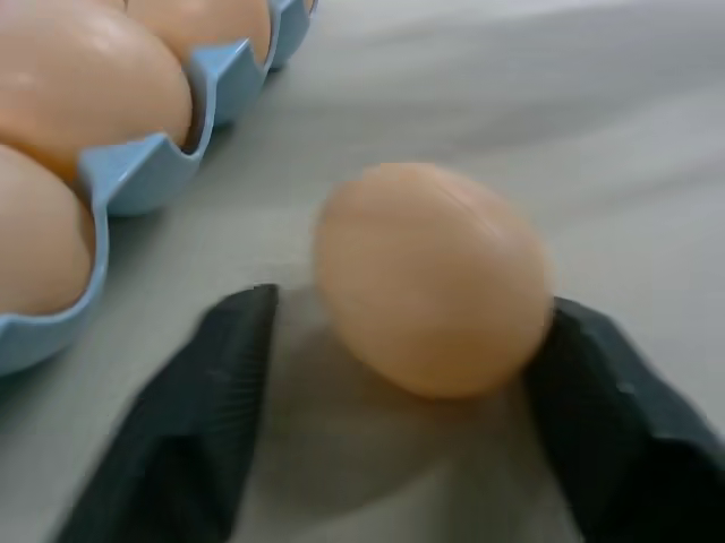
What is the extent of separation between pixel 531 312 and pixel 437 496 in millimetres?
37

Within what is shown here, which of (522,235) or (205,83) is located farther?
(205,83)

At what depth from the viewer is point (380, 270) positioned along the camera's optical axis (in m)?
0.08

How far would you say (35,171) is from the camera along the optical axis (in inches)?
3.25

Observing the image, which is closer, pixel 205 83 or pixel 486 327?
pixel 486 327

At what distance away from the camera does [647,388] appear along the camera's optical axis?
65 millimetres

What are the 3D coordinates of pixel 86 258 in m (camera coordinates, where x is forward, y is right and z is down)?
(0.085, -0.053, -0.003)

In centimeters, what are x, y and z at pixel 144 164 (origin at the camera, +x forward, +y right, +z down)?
(9.3, -4.6, -2.3)

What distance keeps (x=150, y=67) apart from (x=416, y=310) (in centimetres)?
8.3

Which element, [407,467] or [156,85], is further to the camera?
[156,85]

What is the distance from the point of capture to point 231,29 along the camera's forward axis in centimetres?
12.4

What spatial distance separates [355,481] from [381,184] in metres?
0.06

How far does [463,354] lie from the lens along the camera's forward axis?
7.6 centimetres

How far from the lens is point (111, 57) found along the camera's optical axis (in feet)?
0.31

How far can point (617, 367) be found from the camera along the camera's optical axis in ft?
0.22

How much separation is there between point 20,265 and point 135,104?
0.04 meters

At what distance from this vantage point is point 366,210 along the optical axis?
0.08 meters

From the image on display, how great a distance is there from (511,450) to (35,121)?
0.12m

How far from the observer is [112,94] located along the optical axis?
0.315 feet

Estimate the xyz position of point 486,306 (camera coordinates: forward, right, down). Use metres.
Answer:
(0.075, 0.021, 0.005)

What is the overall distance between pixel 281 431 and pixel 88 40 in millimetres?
92
